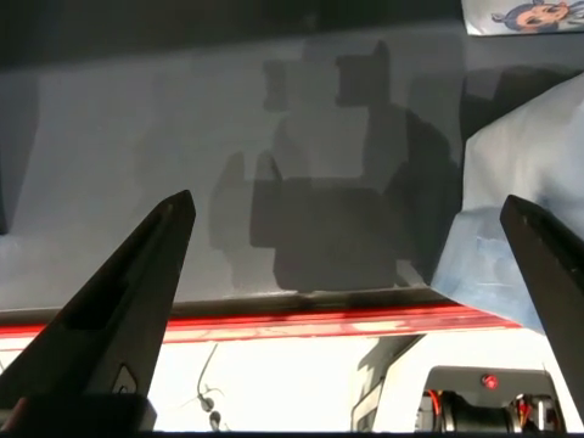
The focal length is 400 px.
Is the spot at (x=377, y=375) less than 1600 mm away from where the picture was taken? Yes
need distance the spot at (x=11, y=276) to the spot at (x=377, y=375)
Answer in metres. Approximately 1.022 m
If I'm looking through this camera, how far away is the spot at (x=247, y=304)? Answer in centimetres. Approximately 20.2 cm
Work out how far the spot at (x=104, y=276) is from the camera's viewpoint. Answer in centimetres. Approximately 9.5 cm
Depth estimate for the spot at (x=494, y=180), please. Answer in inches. Approximately 5.8 in
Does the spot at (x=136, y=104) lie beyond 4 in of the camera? Yes
